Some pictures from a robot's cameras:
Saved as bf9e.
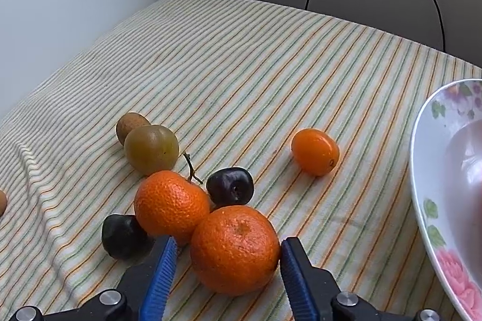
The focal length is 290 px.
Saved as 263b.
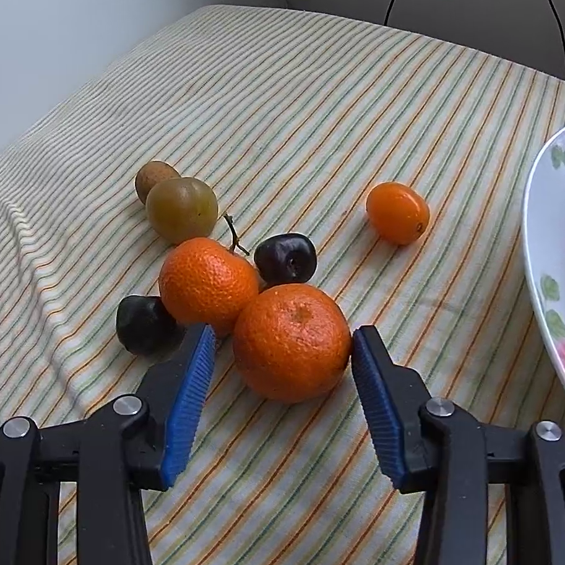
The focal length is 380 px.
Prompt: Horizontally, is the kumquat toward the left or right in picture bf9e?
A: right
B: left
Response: A

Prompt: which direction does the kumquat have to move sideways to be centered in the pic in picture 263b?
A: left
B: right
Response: A

